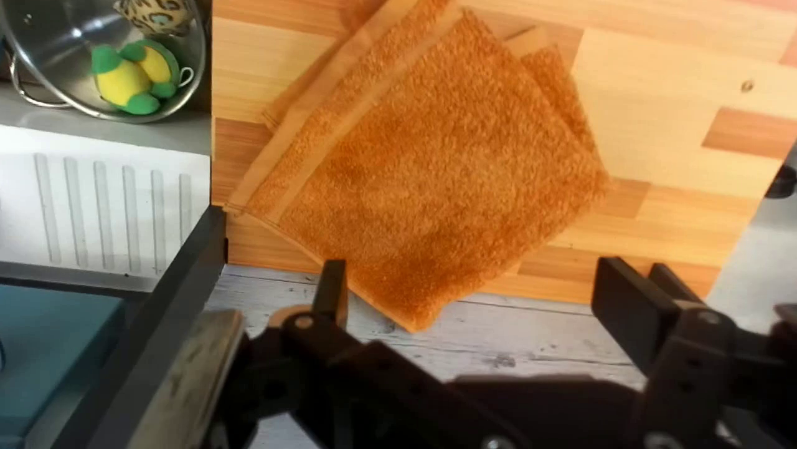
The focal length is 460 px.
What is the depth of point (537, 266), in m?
0.356
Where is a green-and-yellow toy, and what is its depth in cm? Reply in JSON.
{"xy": [122, 80], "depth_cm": 32.2}
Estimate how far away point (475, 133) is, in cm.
29.1
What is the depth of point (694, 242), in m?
0.362
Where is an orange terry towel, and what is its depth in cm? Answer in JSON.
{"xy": [421, 176], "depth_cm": 30.4}
